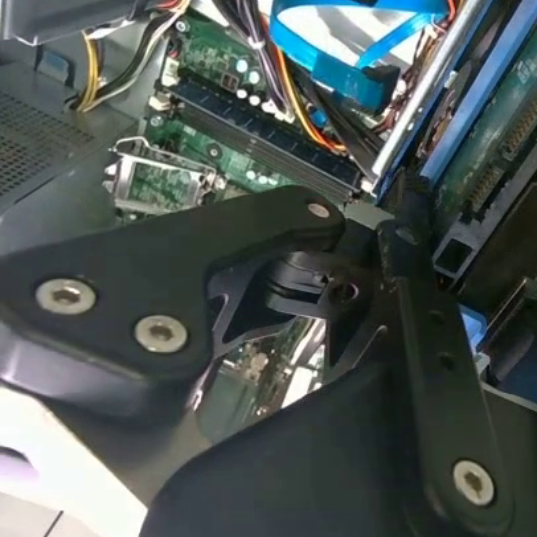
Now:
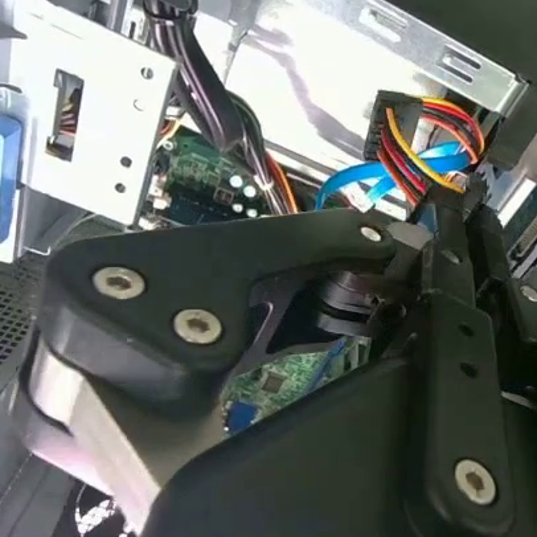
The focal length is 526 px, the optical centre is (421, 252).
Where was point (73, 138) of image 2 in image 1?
out of view
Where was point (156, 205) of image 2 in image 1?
[165, 82]
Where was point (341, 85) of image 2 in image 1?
out of view
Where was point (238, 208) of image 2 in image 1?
[242, 94]
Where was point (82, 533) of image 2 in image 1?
hidden
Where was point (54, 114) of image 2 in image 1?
out of view
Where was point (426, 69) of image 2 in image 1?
out of view
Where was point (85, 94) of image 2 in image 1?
out of view
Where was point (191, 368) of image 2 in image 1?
on the gripper
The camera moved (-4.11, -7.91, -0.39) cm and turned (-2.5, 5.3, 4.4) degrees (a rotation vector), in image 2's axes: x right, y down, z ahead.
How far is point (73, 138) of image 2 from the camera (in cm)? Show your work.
In image 1: out of view, so can't triangulate
Depth by eye ≈ 15.8 cm
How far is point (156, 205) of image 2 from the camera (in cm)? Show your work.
In image 1: (165, 82)
Lens distortion: small
With the camera's turn undone = (165, 82) rotated by (2.5, -5.3, -4.4) degrees = (83, 70)
Parallax in y = 70 − 205 = -135 px
Pixels from centre = 70 − 252 = -182 px
Depth = (focal length × move down − pixels from centre × move ahead) ÷ parallax = (526 × (-7.91) − (-182) × (-0.39)) ÷ (-135) = (-4160.66 − 70.98) ÷ (-135) = -4231.64 ÷ (-135) = 31.3 cm
